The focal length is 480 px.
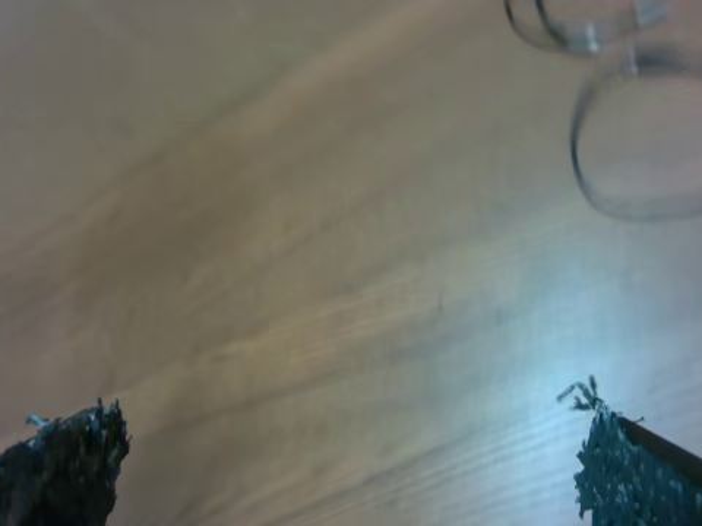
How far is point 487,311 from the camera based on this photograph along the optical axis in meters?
0.436

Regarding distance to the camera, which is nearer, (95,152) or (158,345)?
(158,345)

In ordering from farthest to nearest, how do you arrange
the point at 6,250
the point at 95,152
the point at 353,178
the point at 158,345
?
1. the point at 6,250
2. the point at 95,152
3. the point at 158,345
4. the point at 353,178

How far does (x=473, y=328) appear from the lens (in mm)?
439

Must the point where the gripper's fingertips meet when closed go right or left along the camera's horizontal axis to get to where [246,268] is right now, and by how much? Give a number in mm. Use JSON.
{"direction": "left", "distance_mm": 135}

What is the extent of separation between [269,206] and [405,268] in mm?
225

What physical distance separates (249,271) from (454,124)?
30.5cm

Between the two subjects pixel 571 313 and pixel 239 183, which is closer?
pixel 571 313

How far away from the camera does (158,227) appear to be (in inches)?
29.03

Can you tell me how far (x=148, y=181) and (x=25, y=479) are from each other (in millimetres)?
800

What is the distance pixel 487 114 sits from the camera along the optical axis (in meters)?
0.503

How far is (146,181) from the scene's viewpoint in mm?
796

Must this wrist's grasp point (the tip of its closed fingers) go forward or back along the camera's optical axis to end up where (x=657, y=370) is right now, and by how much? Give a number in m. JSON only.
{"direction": "forward", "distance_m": 0.261}

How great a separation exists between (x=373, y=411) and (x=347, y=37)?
50.0cm

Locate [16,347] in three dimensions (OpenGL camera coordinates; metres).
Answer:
(-0.588, -0.148, -0.837)

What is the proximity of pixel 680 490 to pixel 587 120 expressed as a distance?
1.473 ft

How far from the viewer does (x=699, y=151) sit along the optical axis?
388 millimetres

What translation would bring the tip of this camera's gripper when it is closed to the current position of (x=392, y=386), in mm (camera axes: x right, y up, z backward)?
(39, -85, -365)

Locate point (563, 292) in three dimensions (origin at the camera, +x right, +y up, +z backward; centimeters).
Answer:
(18.5, -2.6, -40.8)

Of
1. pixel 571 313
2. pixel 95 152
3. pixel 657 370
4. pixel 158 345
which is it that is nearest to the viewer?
pixel 657 370

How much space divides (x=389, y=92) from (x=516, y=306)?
0.313 meters

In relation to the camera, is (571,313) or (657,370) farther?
(571,313)

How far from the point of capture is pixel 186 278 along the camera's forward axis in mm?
665

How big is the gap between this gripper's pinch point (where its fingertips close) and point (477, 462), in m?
0.351

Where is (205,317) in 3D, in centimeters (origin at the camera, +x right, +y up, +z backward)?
(-18.9, -7.1, -62.1)

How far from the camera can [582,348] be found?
0.387 m

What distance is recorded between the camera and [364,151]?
1.883 ft
